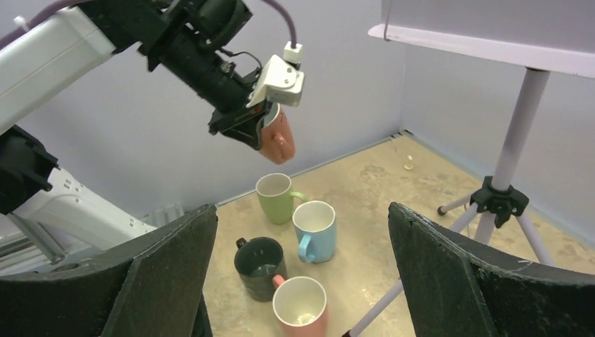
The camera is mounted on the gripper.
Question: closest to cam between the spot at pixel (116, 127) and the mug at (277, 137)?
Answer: Going with the mug at (277, 137).

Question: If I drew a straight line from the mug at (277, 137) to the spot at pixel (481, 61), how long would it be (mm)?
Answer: About 531 millimeters apart.

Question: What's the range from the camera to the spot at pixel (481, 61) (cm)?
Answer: The depth is 69.3 centimeters.

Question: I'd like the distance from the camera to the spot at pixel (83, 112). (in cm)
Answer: Looks like 61.8 centimeters.

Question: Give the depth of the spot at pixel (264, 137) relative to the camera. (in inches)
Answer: It's roughly 19.2 inches from the lens.

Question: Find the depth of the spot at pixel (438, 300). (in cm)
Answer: Roughly 9.4 centimeters.

